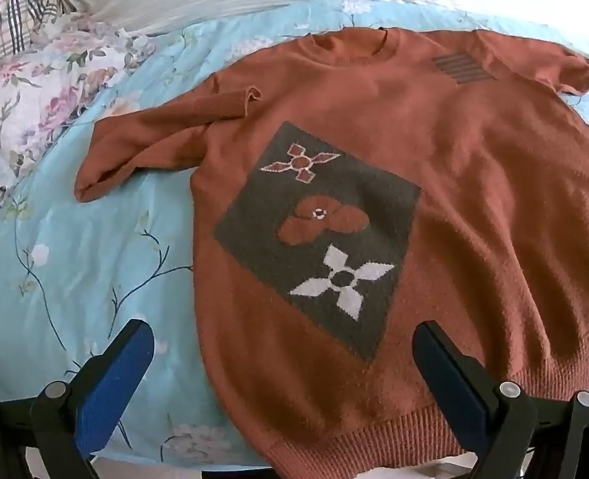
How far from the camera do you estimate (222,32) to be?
0.502 meters

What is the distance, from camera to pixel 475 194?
240 millimetres

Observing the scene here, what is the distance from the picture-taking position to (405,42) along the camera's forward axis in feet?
1.333

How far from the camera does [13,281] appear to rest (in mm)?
244

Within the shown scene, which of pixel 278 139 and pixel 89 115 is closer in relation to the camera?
pixel 278 139

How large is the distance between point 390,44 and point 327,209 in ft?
1.118

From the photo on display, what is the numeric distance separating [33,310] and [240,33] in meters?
0.546

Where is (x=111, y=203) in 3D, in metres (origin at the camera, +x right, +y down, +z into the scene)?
(-0.196, -0.038, 0.296)

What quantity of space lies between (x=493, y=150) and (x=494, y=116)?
0.227 ft

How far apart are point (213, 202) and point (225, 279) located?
80 millimetres

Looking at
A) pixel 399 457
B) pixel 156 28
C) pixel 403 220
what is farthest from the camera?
pixel 156 28

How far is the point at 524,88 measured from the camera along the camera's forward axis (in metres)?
0.321

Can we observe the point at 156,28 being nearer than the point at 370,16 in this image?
No

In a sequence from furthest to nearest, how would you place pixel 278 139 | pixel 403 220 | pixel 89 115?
pixel 89 115, pixel 278 139, pixel 403 220

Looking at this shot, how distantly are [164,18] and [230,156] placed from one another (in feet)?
1.682

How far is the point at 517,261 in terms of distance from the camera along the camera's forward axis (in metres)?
0.193

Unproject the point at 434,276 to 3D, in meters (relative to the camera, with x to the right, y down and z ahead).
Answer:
(0.098, 0.026, 0.203)

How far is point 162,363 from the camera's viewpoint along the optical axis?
0.630 ft

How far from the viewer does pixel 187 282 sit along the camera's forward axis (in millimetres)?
230

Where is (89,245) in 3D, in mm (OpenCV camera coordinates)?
(-202, 7, 265)

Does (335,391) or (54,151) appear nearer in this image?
(335,391)

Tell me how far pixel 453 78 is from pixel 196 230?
39.4cm

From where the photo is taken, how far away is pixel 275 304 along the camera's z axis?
0.671 feet
